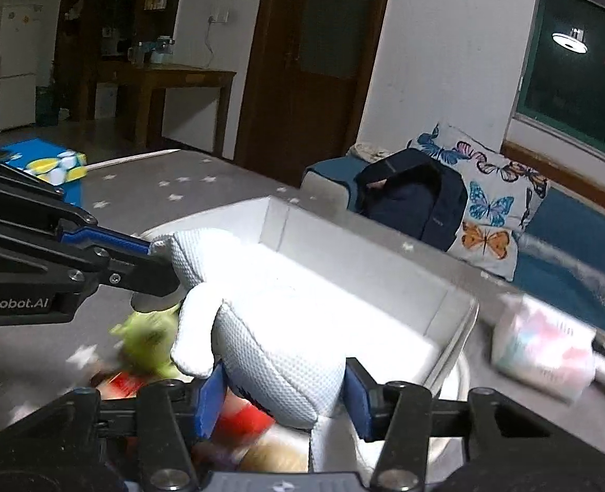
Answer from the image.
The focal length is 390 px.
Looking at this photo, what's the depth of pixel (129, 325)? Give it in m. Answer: 0.276 m
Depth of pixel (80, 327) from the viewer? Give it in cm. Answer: 31.7 cm
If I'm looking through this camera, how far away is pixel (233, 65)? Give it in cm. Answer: 249.8 cm
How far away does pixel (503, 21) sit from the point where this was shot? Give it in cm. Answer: 157.9 cm
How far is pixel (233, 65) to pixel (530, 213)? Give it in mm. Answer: 2096 mm
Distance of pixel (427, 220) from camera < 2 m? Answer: yes
